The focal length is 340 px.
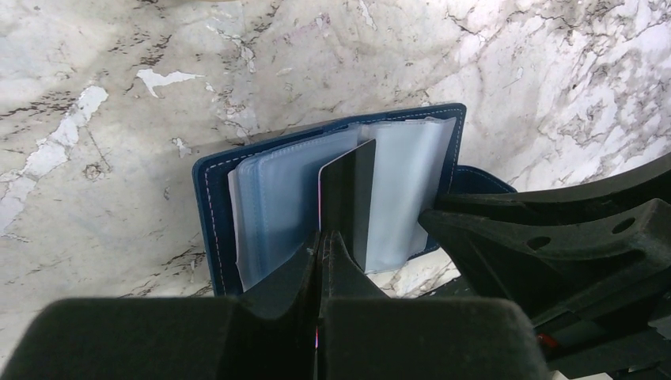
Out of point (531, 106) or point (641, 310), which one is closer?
point (641, 310)

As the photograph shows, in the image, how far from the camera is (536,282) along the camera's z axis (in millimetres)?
154

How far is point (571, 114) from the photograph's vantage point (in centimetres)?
28.0

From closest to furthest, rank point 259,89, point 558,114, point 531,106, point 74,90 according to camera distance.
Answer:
1. point 74,90
2. point 259,89
3. point 531,106
4. point 558,114

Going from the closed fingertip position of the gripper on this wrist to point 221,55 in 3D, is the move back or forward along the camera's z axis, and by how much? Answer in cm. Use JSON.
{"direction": "back", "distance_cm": 2.4}

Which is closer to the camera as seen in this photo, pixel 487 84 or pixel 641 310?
pixel 641 310

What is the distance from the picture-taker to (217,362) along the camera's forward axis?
3.1 centimetres

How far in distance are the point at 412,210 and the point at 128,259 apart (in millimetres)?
147

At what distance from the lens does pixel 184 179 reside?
13.6 centimetres

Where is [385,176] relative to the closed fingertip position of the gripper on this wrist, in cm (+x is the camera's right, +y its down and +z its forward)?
(3.3, -2.8, 3.8)

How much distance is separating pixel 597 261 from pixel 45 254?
19.8 centimetres

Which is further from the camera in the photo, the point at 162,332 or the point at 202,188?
the point at 202,188

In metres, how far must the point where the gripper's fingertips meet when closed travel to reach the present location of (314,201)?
0.016

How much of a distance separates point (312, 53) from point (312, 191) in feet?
0.191

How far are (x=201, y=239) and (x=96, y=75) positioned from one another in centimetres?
7.4

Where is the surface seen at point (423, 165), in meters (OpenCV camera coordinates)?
(0.048, -0.016, 0.192)

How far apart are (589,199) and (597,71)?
18.9cm

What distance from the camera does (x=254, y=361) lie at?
43 mm

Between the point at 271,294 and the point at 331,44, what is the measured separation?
0.361 ft

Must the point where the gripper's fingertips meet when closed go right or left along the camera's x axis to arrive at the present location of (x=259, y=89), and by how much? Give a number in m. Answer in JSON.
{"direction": "left", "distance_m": 0.025}

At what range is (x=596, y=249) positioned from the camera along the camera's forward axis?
0.115 metres

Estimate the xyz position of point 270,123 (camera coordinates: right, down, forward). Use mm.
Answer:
(-29, -30, 146)

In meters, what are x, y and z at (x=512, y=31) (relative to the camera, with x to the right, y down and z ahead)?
(0.103, -0.097, 0.202)

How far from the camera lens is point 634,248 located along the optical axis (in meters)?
0.104

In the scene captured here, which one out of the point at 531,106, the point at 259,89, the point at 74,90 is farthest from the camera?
the point at 531,106

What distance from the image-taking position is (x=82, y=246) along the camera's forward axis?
127 mm

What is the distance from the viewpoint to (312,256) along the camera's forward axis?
0.357 feet
